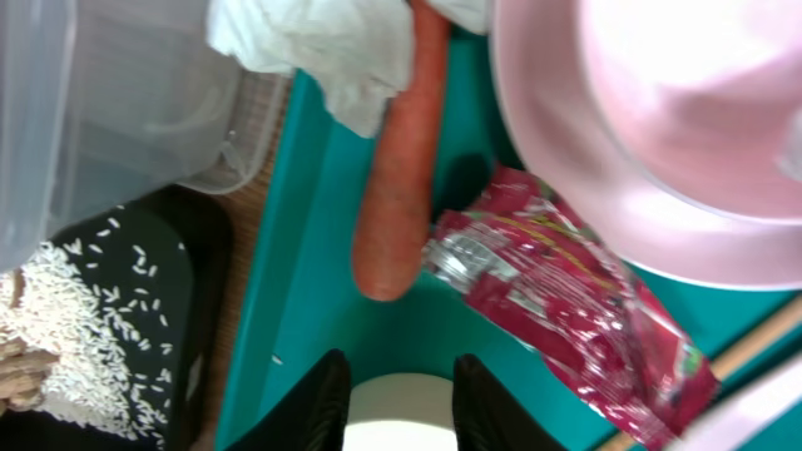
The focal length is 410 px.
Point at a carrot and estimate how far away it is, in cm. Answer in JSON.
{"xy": [391, 236], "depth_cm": 15.5}
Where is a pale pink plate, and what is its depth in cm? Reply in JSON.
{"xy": [703, 248], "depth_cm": 15.3}
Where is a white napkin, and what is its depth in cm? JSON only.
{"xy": [338, 38], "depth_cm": 12.8}
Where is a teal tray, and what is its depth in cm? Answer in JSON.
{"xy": [307, 313], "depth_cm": 20.1}
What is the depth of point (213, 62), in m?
0.171
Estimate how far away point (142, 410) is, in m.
0.236
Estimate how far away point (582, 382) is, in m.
0.167
